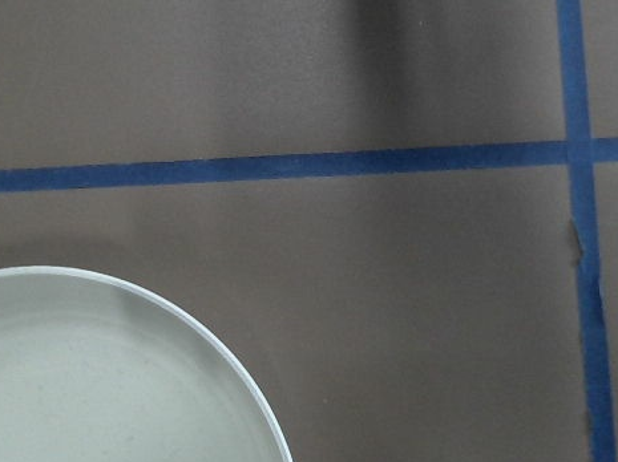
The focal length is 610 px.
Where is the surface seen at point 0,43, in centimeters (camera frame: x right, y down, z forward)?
(-13.7, -8.4, 27.3)

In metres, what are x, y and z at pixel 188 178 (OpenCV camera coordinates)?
(-0.052, -0.023, 0.264)

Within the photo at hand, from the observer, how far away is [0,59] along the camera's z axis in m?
0.272

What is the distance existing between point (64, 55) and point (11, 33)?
27 millimetres

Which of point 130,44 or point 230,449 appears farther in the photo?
point 130,44

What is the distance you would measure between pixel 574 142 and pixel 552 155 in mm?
11

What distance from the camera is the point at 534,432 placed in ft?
0.813

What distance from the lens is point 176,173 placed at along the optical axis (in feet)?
0.867

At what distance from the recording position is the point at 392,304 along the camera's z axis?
0.255 m

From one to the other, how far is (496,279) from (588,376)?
0.174 feet

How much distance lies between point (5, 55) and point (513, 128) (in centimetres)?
22.3

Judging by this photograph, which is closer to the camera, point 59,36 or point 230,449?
point 230,449

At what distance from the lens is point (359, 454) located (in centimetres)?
25.0

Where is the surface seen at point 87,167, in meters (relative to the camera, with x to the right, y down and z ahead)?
(-0.096, -0.027, 0.266)

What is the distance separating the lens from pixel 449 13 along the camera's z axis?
26.5 cm

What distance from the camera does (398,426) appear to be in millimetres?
251

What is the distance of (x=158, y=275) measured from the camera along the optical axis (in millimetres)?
261

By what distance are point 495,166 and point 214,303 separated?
0.131 m

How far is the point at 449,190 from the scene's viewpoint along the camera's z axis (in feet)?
0.847

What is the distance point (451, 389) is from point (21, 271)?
0.583 feet

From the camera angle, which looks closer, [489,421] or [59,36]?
[489,421]
